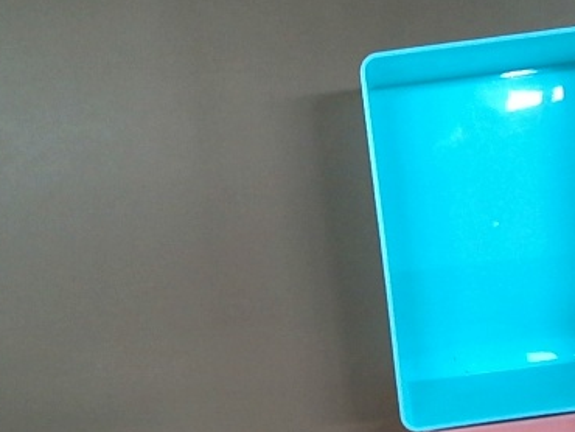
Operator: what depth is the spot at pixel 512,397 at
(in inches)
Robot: 20.5 inches
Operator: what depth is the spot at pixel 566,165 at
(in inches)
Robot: 22.5 inches
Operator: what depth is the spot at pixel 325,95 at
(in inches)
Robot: 23.1 inches
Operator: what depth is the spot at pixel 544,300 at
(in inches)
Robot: 22.7 inches
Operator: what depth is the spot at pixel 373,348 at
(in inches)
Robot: 23.4 inches
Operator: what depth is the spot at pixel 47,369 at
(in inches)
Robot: 24.4 inches
